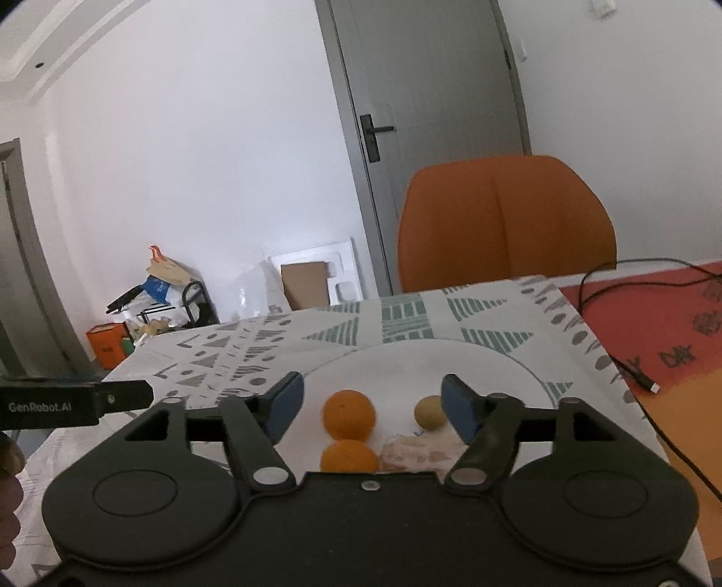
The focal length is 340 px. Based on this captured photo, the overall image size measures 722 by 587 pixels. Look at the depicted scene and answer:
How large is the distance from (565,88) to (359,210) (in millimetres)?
1096

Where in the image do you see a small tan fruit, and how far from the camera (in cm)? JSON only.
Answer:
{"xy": [430, 412], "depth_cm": 23.5}

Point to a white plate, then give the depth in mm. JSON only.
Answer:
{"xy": [488, 361], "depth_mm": 252}

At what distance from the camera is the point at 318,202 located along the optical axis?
5.268ft

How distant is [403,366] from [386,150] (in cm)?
141.2

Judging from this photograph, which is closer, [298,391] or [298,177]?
[298,391]

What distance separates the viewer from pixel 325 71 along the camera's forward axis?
1.33 m

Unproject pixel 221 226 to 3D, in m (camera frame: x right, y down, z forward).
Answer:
(-0.818, -0.395, 1.681)

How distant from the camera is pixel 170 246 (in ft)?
5.72

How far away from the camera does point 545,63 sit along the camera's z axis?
3.175 feet

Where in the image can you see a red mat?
(664, 325)

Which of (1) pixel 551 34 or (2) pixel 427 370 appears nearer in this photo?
(2) pixel 427 370

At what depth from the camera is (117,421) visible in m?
0.31

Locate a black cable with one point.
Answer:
(641, 379)

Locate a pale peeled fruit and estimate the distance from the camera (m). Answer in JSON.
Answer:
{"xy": [422, 451], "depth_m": 0.202}

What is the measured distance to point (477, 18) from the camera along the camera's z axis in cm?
115.0

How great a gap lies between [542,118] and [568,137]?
0.23 meters

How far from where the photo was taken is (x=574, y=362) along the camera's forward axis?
0.26m

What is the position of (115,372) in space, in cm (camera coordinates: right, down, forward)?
(-43.2, 12.3, 44.0)

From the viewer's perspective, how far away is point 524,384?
0.721 ft

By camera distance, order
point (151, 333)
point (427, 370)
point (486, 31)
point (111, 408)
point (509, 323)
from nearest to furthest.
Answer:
1. point (111, 408)
2. point (427, 370)
3. point (509, 323)
4. point (486, 31)
5. point (151, 333)

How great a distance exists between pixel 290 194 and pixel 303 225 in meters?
0.17
